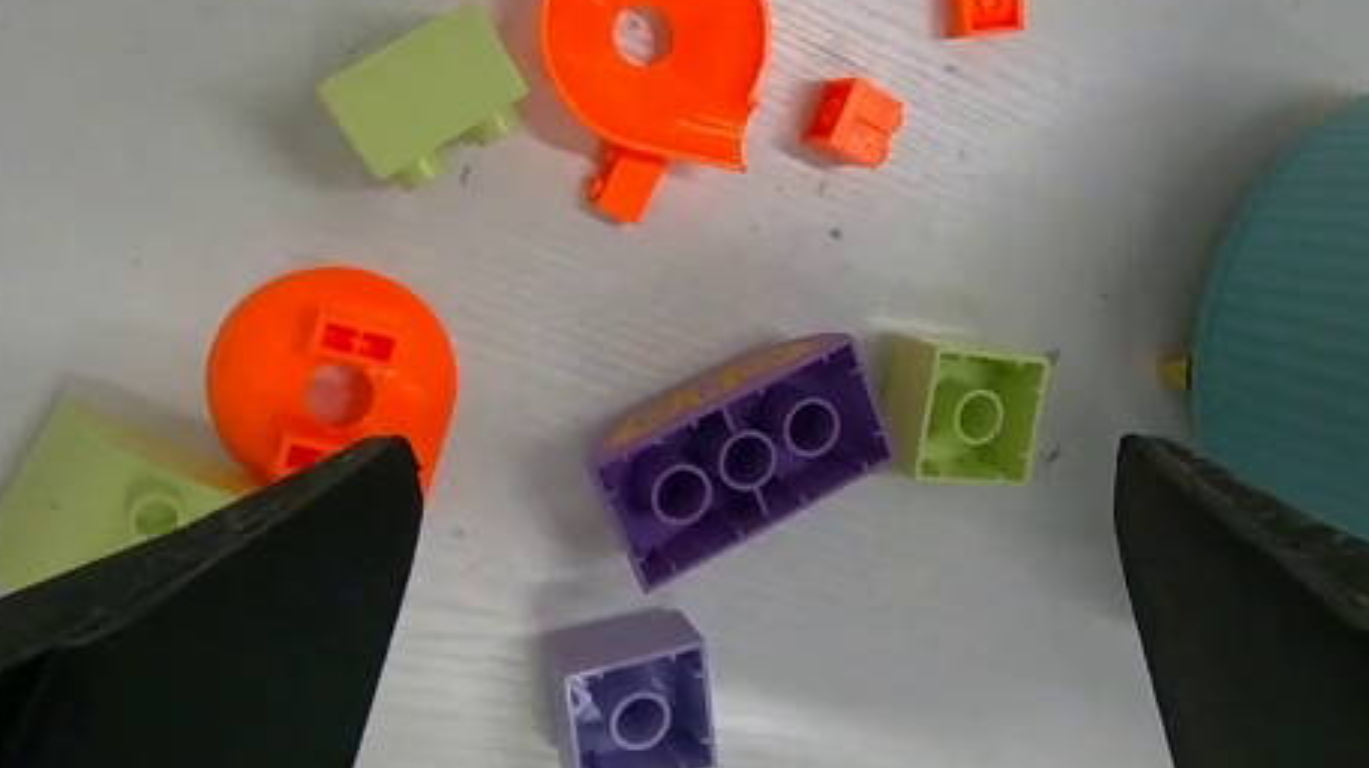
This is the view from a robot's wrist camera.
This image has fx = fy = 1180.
To swap the places of the lime square brick @ (439, 91) and the small purple brick @ (773, 430), which way in the image must the small purple brick @ (773, 430) move, right or left?
1: left
2: right
1
If you read the photo like a line of English text, does the orange disc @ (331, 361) come after or before the middle?
1: after
2: before
2
Turn this picture upside down. Is the small purple brick @ (773, 430) then on the left or right of the lime square brick @ (439, 91)?
1: left
2: right
1
For a loop over y counting up from 0 in top-left-origin pixel coordinates, which is reached first, the orange disc or the lime square brick @ (439, 91)?
1: the lime square brick
2: the orange disc
1
Which of the lime square brick @ (439, 91) or the small purple brick @ (773, 430) would throw a shadow covering more area if both stood equally far from a single light?
1: the lime square brick
2: the small purple brick
2
